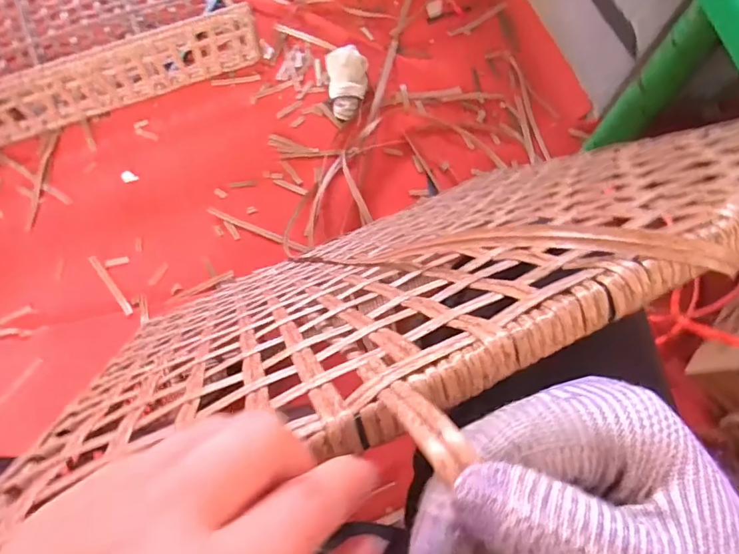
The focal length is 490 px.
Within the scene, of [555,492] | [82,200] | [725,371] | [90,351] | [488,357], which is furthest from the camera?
[82,200]

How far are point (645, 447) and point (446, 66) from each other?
1.040m

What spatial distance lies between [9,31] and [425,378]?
1306 millimetres

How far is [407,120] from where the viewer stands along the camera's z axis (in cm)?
99.2

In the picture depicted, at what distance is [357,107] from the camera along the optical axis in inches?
39.10

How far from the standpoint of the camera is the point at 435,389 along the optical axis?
0.199m

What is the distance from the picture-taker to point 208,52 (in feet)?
3.244

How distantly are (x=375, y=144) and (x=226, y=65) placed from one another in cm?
36.1

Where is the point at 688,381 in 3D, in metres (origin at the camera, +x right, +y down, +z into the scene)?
(0.509, 0.167, 0.786)

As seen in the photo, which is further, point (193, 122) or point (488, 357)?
point (193, 122)

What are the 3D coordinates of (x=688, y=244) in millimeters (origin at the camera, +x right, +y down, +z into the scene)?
(145, -15, 225)

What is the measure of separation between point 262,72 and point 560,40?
2.037 ft

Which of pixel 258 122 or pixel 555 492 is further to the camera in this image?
pixel 258 122

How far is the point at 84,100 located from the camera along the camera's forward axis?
3.198ft

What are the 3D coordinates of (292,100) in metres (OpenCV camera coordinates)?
(-0.160, -0.369, 1.029)

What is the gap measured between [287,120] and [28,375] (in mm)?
658

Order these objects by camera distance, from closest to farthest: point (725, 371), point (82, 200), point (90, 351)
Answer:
1. point (725, 371)
2. point (90, 351)
3. point (82, 200)

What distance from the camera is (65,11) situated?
1.086m

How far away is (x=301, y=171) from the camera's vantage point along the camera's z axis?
95.1 cm

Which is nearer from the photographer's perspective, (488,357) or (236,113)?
(488,357)

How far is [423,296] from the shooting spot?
0.297 metres

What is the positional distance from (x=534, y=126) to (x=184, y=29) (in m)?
0.712

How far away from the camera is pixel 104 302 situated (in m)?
0.859
